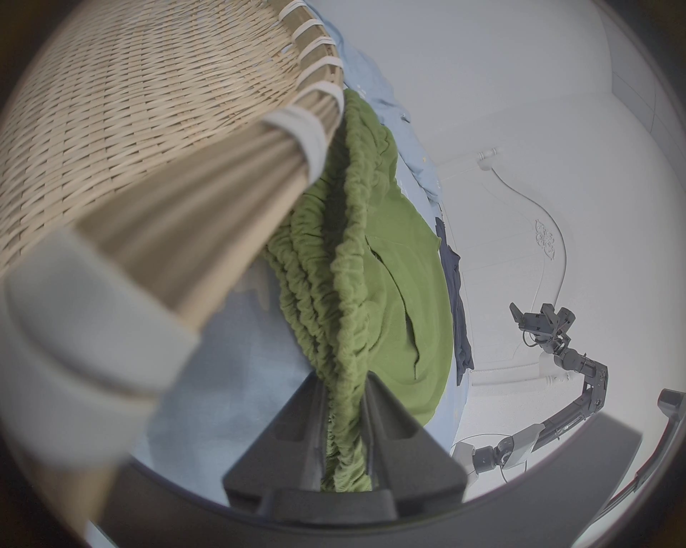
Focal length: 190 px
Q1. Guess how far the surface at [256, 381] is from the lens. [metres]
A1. 0.071

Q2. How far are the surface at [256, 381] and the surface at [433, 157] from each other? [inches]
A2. 69.8

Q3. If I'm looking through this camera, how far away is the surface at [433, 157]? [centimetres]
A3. 128.5

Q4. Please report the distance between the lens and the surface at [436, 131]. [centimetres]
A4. 129.6

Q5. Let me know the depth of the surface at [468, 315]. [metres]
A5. 0.862

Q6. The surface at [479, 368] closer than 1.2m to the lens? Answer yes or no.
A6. Yes

